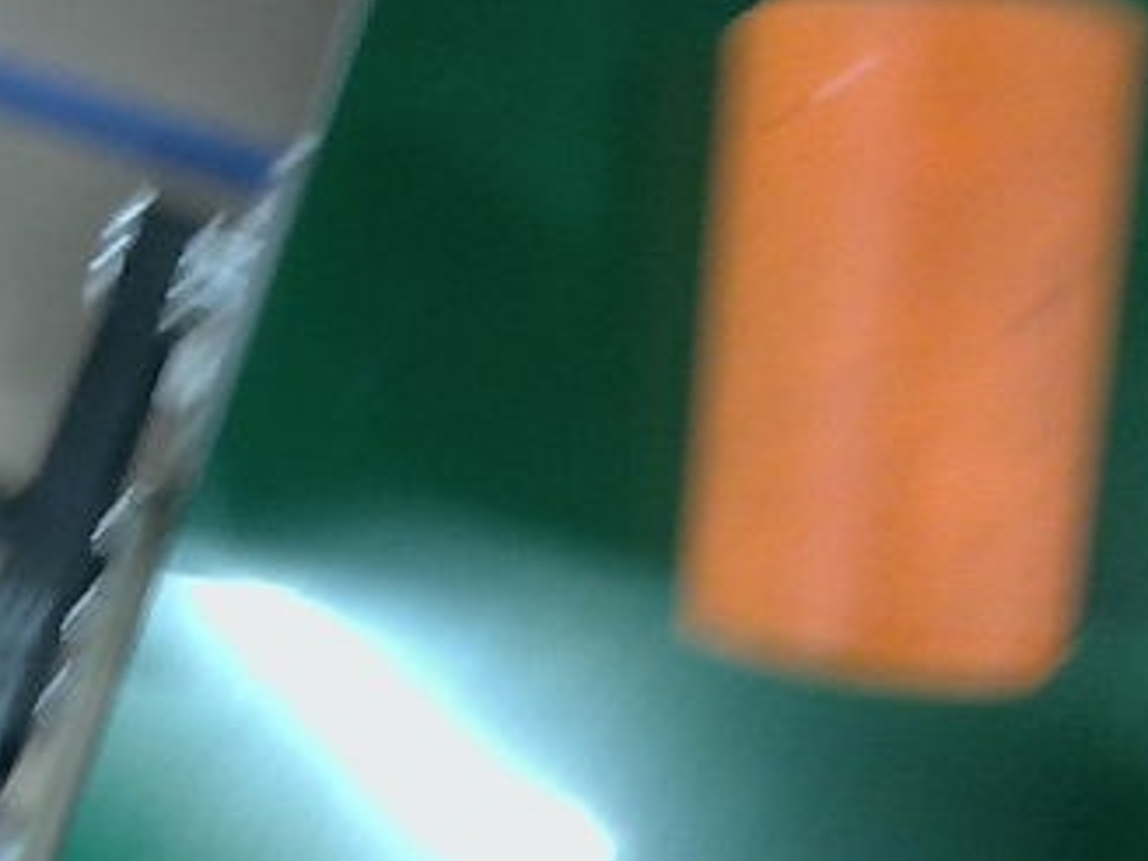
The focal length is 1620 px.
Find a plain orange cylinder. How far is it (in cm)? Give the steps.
Position in the image: (925, 152)
Edge pixels: (700, 305), (1111, 351)
Span in the image = sqrt((1111 - 700)^2 + (351 - 305)^2) = 414 px
Physical span ≈ 5.3 cm
Depth = focal length * physical span / span in the image = 1620 * 5.3 / 414 = 20.7 cm
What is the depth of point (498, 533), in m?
0.225
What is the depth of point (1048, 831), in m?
0.226
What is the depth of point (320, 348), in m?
0.224
